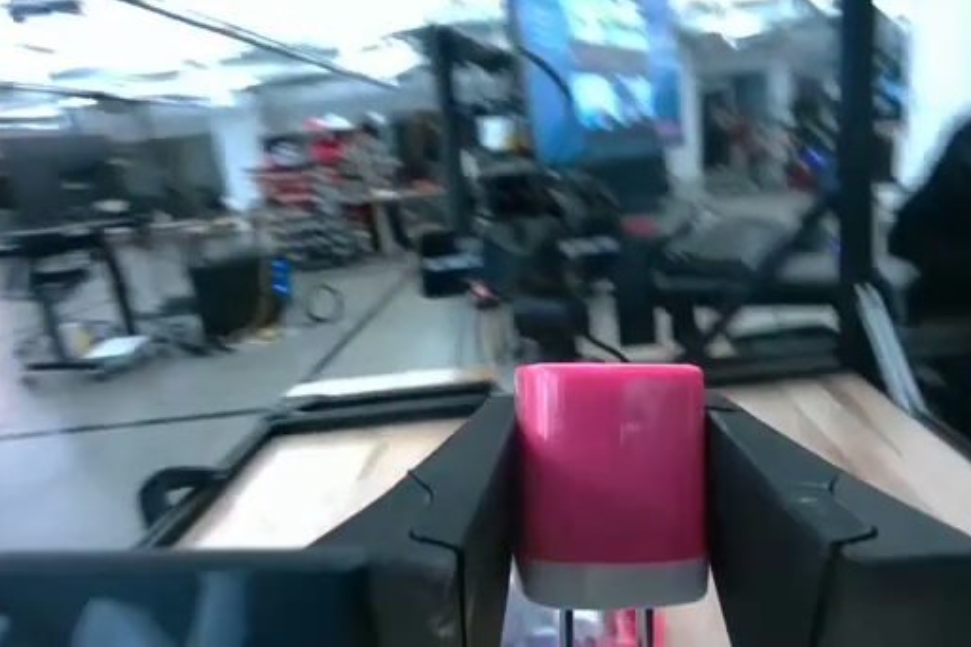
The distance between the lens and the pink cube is 87mm.
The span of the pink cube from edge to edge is 27mm.
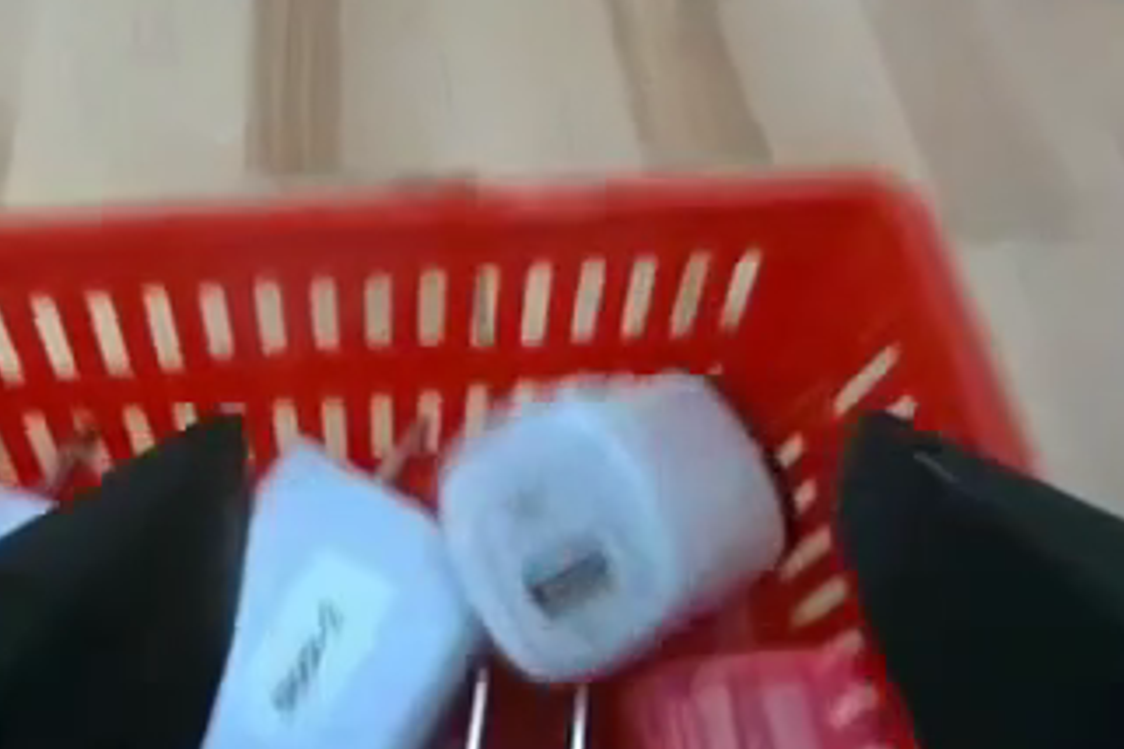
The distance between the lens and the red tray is 153mm.
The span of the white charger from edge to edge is 41mm.
